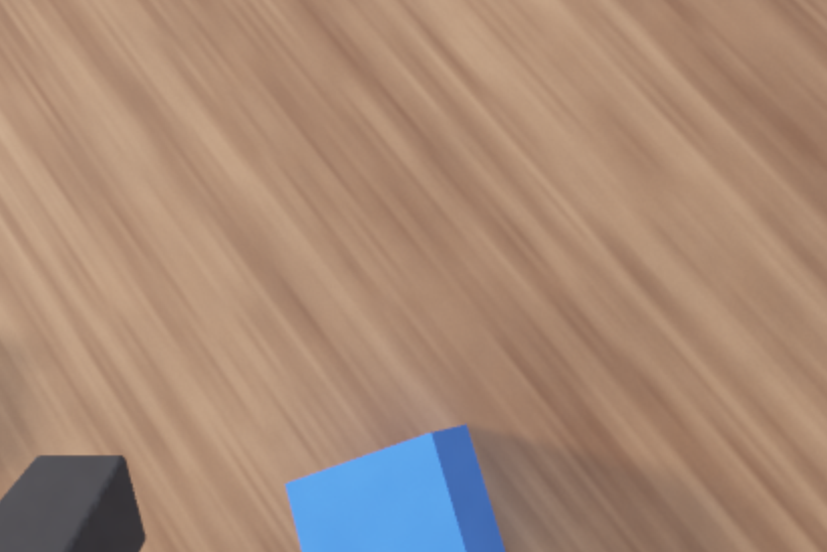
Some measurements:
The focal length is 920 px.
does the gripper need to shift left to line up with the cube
Yes.

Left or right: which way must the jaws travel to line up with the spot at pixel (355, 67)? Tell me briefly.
My answer: left.

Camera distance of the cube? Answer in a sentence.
It's 19.0 centimeters away.

